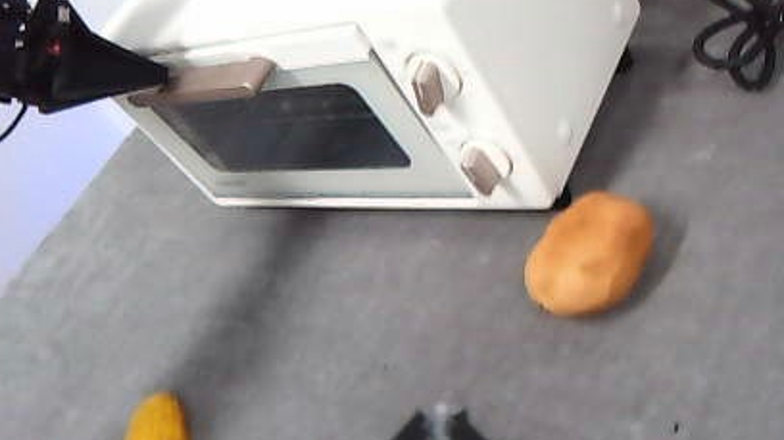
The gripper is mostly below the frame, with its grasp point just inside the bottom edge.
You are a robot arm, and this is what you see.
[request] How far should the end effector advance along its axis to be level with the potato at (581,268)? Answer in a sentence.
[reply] Looking down the gripper's axis, the fingertips are behind the potato at (581,268) by 36.2 centimeters.
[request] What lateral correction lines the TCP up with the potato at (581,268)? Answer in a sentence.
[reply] The lateral shift required before the jaws line up with the potato at (581,268) is 8.1 centimeters right.
